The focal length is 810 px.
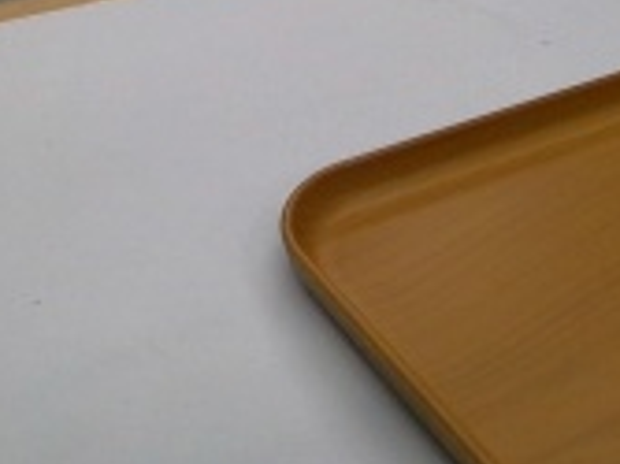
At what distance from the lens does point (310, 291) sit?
0.22m

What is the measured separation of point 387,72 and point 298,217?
0.12m

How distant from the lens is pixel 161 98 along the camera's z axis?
316 mm

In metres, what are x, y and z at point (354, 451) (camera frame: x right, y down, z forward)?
(0.009, 0.046, 0.178)

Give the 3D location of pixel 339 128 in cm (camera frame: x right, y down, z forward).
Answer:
(1.0, -3.8, 29.1)

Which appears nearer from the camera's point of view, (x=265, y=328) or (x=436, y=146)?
(x=265, y=328)

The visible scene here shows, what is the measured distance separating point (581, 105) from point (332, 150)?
0.281 ft

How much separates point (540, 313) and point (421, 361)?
0.114ft

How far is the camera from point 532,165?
10.35 inches

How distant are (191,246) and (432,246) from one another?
0.227ft

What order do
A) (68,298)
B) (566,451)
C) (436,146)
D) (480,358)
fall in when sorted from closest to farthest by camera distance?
(566,451)
(480,358)
(68,298)
(436,146)

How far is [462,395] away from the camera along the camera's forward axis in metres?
0.19

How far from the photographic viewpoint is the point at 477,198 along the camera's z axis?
0.25 metres

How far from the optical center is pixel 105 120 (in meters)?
0.30

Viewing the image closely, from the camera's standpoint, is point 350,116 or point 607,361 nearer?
point 607,361

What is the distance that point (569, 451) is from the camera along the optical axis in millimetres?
174

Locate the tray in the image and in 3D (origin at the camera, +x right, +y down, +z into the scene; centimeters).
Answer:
(603, 335), at (6.9, 2.4, 20.1)

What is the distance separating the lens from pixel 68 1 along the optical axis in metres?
0.47
